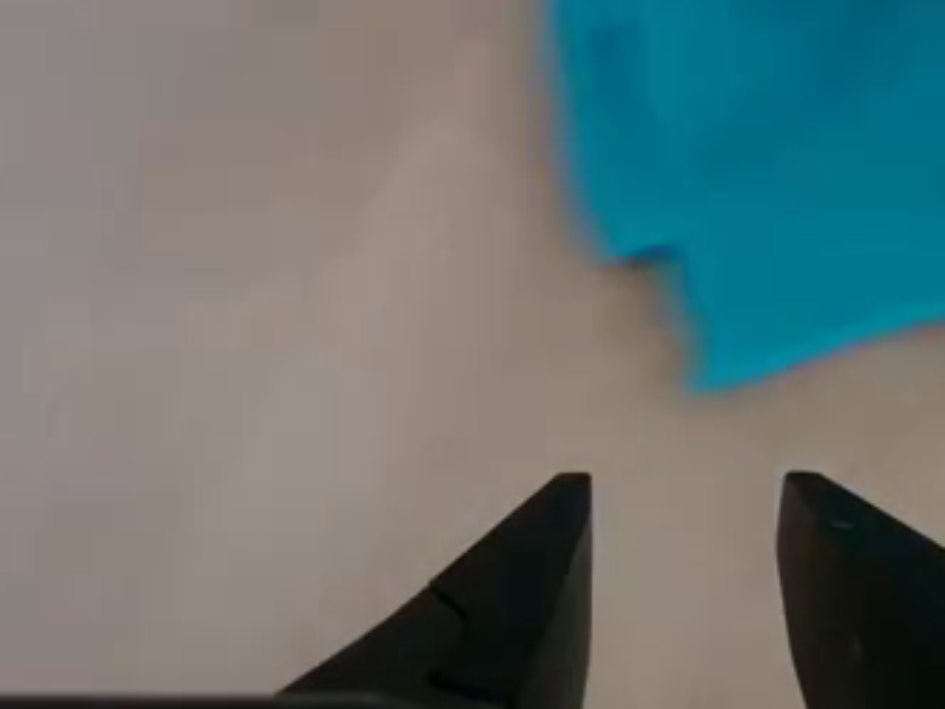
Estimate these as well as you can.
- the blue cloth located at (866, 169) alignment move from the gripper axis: right: 0.054 m / up: 0.024 m
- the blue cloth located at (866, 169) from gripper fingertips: 0.144 m
